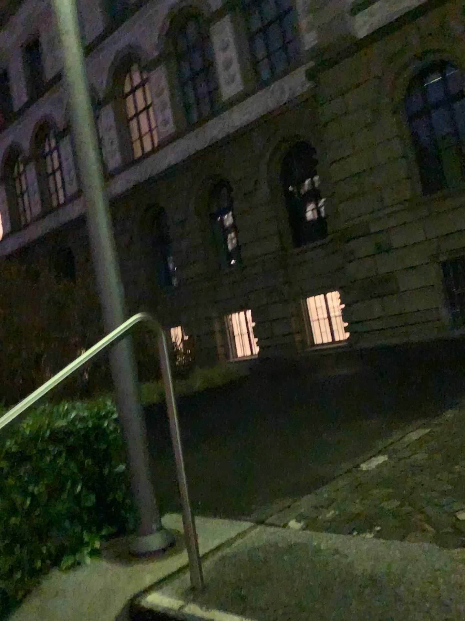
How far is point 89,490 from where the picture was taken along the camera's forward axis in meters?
2.48

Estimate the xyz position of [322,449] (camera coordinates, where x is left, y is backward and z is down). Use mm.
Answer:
(-626, -3557, 998)

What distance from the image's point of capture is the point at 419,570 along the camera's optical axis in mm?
1670

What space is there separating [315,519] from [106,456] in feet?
3.46

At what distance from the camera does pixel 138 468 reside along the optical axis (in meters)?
2.34

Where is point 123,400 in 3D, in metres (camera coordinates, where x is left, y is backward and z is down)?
(0.48, -2.30, 0.43)

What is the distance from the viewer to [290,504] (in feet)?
8.31

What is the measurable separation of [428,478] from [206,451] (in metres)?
2.21

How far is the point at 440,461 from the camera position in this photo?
8.89 ft

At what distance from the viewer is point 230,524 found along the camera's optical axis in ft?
7.92

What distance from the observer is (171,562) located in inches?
82.3

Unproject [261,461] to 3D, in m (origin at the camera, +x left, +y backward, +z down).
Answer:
(-0.21, -3.59, 1.09)

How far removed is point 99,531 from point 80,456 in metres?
0.37

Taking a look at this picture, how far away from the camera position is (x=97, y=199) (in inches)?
91.3

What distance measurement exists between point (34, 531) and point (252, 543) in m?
0.95

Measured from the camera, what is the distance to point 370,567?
1752 millimetres
